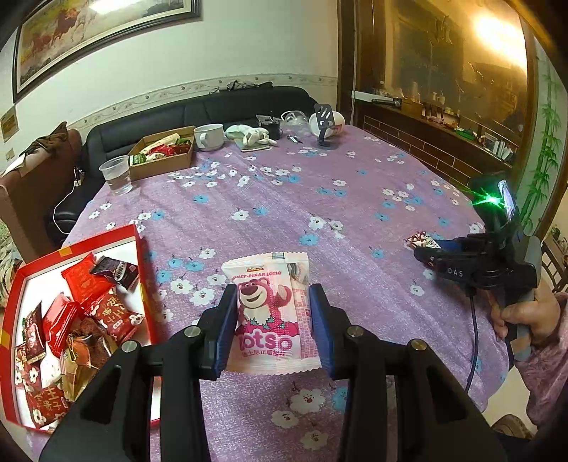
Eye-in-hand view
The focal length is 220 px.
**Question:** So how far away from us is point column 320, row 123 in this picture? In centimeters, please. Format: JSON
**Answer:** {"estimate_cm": 54.7}

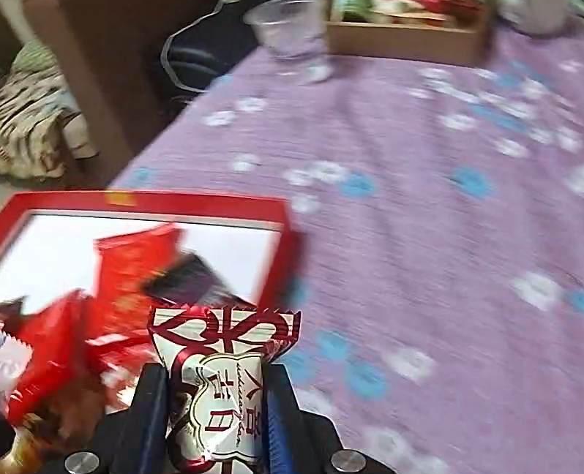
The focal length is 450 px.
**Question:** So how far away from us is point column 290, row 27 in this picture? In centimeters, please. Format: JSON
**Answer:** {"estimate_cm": 39.5}

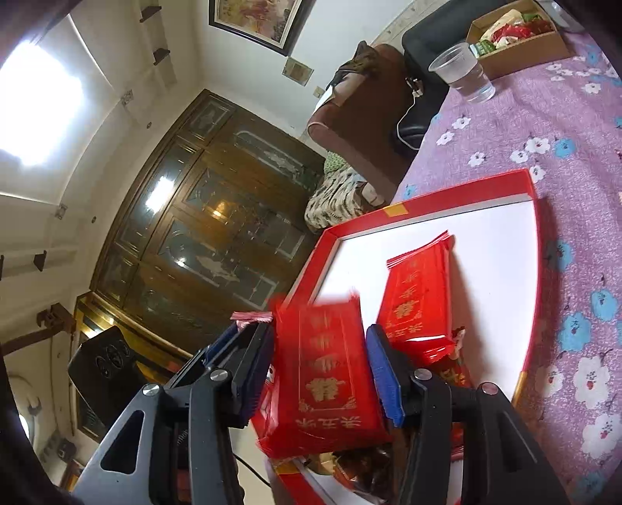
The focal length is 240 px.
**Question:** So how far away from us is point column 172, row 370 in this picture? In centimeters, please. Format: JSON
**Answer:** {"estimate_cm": 248.3}

